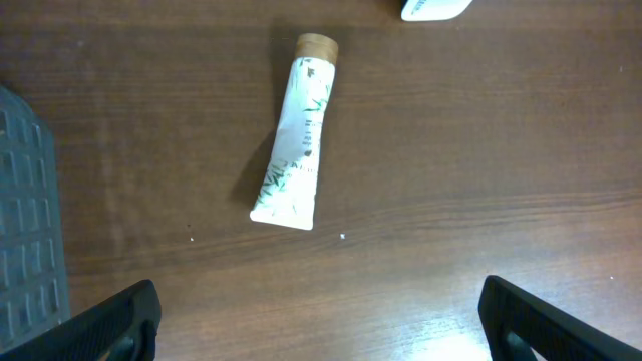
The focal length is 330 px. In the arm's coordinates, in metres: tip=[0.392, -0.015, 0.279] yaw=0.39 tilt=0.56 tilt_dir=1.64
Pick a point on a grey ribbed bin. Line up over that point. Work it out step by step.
Grey ribbed bin: pixel (34, 295)
Spot straight below the gripper: (272, 227)
Gap right in the image ≈ -0.190 m
Gap up in the image ≈ -0.046 m
Image right, in the arm's axes = (cos(yaw), sin(yaw)) = (cos(0.39), sin(0.39)) = (0.925, 0.380)
Image up, in the arm's axes = (-sin(yaw), cos(yaw)) = (-0.380, 0.925)
Move = gap right * image right + gap up * image up = -0.190 * (0.925, 0.380) + (-0.046) * (-0.380, 0.925) = (-0.158, -0.115) m
Target = tip + move = (0.392, -0.015) + (-0.158, -0.115) = (0.234, -0.130) m
Length of the move = sqrt((-0.158)^2 + (-0.115)^2) = 0.195 m
Lined up before moving (within 0.02 m)? 0.195 >= 0.02, so no
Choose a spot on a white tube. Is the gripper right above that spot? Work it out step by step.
White tube: pixel (284, 207)
Spot straight below the gripper: (272, 227)
Gap right in the image ≈ 0.011 m
Gap up in the image ≈ 0.025 m
Image right, in the arm's axes = (cos(yaw), sin(yaw)) = (cos(0.39), sin(0.39)) = (0.925, 0.380)
Image up, in the arm's axes = (-sin(yaw), cos(yaw)) = (-0.380, 0.925)
Move = gap right * image right + gap up * image up = 0.011 * (0.925, 0.380) + 0.025 * (-0.380, 0.925) = (0.001, 0.027) m
Target = tip + move = (0.392, -0.015) + (0.001, 0.027) = (0.393, 0.012) m
Length of the move = sqrt(0.001^2 + 0.027^2) = 0.027 m
Lined up (within 0.02 m)? 0.027 >= 0.02, so no
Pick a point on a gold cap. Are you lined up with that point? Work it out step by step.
Gold cap: pixel (317, 46)
Spot straight below the gripper: (272, 227)
Gap right in the image ≈ 0.042 m
Gap up in the image ≈ 0.197 m
Image right, in the arm's axes = (cos(yaw), sin(yaw)) = (cos(0.39), sin(0.39)) = (0.925, 0.380)
Image up, in the arm's axes = (-sin(yaw), cos(yaw)) = (-0.380, 0.925)
Move = gap right * image right + gap up * image up = 0.042 * (0.925, 0.380) + 0.197 * (-0.380, 0.925) = (-0.036, 0.198) m
Target = tip + move = (0.392, -0.015) + (-0.036, 0.198) = (0.356, 0.183) m
Length of the move = sqrt((-0.036)^2 + 0.198^2) = 0.201 m
Lined up (within 0.02 m)? 0.201 >= 0.02, so no
